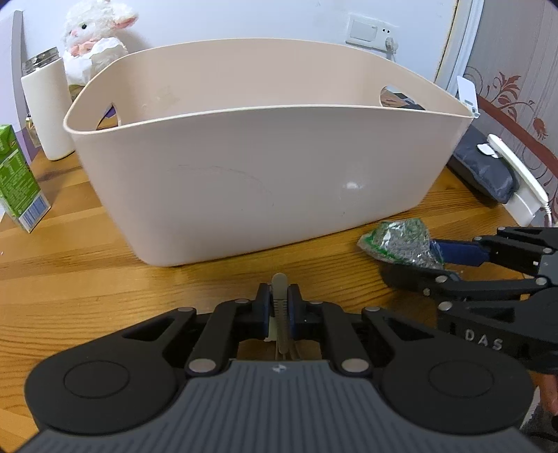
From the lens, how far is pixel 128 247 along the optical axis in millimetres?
184

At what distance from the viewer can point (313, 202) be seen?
0.511 feet

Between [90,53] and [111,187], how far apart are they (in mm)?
400

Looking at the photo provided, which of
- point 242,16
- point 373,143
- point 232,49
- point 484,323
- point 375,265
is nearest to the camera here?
point 484,323

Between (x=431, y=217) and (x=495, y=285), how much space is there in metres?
0.162

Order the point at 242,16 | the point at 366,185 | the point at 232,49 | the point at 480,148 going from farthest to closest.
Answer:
the point at 242,16
the point at 480,148
the point at 232,49
the point at 366,185

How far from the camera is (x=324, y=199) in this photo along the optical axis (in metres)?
0.158

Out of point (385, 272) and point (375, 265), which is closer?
point (385, 272)

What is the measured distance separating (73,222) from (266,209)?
19.6 centimetres

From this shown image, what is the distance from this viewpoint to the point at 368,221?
20.8cm

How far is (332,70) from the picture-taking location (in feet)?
0.932

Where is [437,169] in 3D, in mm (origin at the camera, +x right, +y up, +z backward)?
(134, 49, -188)

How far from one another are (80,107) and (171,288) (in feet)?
0.444

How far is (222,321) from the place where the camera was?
0.084 meters

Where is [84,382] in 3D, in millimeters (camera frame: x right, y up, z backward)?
(-48, -39, -42)

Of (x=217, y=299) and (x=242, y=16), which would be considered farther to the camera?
(x=242, y=16)

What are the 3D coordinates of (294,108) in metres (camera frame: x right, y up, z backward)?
(0.006, 0.048, -0.098)

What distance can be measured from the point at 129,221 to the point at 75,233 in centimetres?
12.4

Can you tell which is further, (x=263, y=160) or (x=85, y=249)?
(x=85, y=249)

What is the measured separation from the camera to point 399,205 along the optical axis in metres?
0.209

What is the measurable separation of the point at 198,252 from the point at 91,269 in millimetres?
98

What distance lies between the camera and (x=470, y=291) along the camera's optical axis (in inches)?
4.08

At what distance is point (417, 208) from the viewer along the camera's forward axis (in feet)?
0.822
